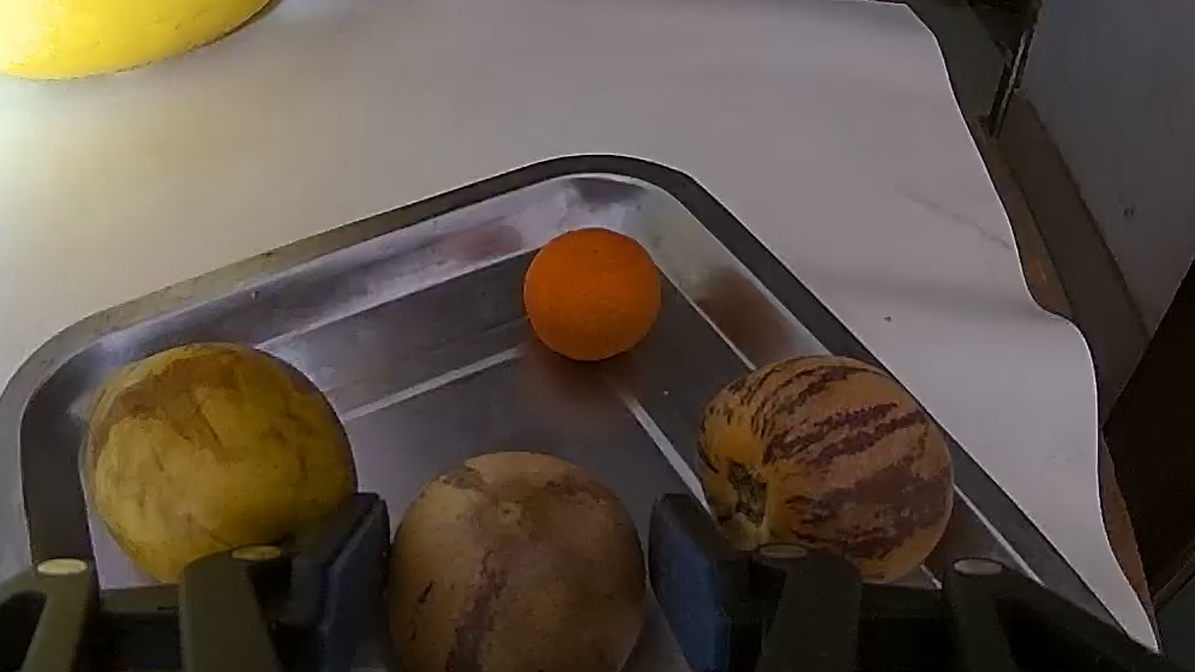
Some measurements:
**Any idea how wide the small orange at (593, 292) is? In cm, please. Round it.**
3 cm.

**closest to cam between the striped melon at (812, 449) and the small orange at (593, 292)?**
The striped melon.

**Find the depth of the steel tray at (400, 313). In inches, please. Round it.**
9 in.

